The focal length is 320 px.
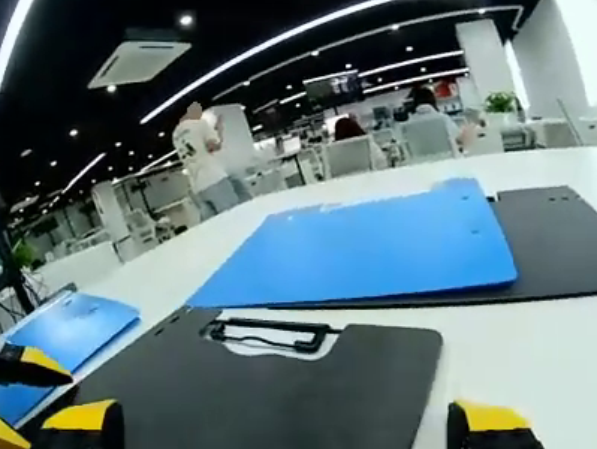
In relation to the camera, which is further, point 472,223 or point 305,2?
point 305,2

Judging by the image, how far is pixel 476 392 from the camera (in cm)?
11.8

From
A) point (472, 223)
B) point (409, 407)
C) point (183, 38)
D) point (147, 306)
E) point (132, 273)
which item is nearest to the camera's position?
point (409, 407)

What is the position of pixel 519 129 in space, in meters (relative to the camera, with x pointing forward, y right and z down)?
(2.575, 2.252, -1.050)

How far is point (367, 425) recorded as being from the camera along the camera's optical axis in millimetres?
117

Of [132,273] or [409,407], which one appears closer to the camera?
[409,407]

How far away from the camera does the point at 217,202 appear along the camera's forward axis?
105.45 inches

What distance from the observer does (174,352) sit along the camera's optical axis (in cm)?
21.6

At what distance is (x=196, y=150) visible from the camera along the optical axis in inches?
99.84

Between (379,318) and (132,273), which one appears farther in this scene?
(132,273)

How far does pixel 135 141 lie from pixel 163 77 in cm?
171.0

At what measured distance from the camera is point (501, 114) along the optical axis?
2787 mm

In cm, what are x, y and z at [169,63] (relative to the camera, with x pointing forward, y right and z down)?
(344.4, -158.3, -210.8)

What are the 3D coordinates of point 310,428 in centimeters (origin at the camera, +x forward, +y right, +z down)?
(12.4, 0.7, 9.3)

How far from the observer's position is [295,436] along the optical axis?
0.398 ft

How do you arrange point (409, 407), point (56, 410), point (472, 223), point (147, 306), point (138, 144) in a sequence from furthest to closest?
point (138, 144) → point (147, 306) → point (472, 223) → point (56, 410) → point (409, 407)

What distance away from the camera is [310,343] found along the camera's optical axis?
185 millimetres

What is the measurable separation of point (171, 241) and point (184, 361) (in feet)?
2.27

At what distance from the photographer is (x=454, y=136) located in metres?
2.31

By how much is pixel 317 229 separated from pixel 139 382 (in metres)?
0.27

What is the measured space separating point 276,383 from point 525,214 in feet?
0.98

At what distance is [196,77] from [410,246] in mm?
5114

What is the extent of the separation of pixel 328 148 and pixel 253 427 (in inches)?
99.46
